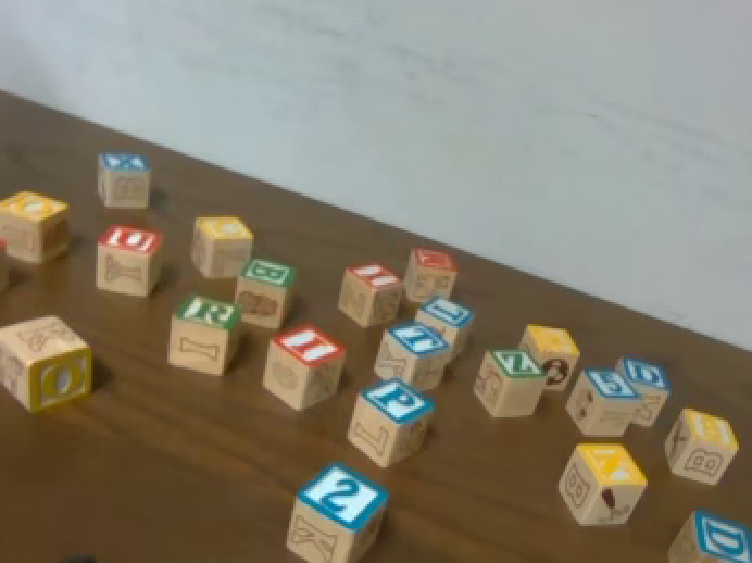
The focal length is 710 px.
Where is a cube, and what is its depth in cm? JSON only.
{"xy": [40, 351], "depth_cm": 31.7}
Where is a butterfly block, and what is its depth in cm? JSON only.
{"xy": [387, 427], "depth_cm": 35.0}
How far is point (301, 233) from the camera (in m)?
0.56
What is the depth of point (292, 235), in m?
0.55
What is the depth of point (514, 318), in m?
0.54
